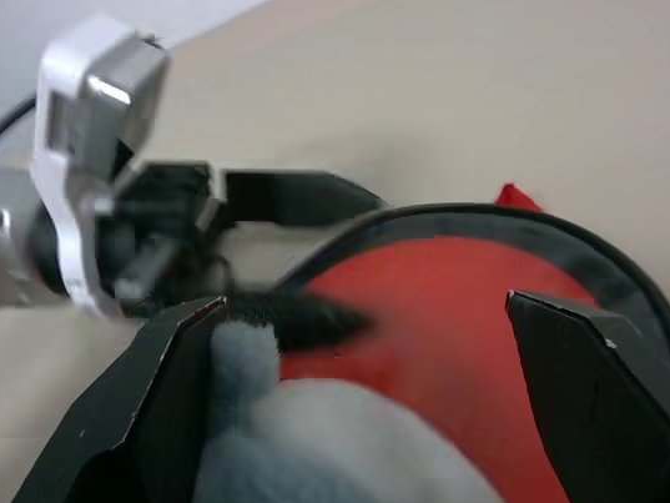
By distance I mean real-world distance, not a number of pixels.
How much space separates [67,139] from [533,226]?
0.17m

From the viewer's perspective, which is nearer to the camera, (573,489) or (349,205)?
(573,489)

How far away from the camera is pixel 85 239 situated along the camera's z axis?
0.595 feet

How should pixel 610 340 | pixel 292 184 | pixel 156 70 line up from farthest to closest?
pixel 292 184, pixel 156 70, pixel 610 340

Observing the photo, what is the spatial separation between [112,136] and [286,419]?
0.12 m

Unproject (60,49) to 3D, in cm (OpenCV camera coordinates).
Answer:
(-8.3, -6.1, 14.3)

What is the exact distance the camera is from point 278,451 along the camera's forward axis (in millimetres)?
78

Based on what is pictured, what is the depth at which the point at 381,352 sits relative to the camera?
17.6 centimetres

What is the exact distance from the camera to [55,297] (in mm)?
210

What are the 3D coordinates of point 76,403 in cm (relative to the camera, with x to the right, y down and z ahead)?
(-3.4, 2.0, 6.2)

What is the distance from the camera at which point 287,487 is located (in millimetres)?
74

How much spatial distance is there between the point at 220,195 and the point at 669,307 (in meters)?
0.18

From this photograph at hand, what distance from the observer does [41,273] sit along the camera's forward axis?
7.79 inches

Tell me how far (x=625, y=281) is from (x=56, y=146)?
0.19 metres

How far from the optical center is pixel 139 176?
0.640 feet

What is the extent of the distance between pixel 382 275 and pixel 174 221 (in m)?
0.09

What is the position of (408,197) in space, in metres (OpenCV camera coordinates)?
(0.038, -0.028, 0.259)

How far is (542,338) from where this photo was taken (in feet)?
0.29

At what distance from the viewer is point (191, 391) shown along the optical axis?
0.08m

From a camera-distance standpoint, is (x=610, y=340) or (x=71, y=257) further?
(x=71, y=257)

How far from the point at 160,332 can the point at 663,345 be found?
134 mm

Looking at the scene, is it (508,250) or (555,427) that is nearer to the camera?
(555,427)

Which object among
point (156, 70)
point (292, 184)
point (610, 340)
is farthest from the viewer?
point (292, 184)
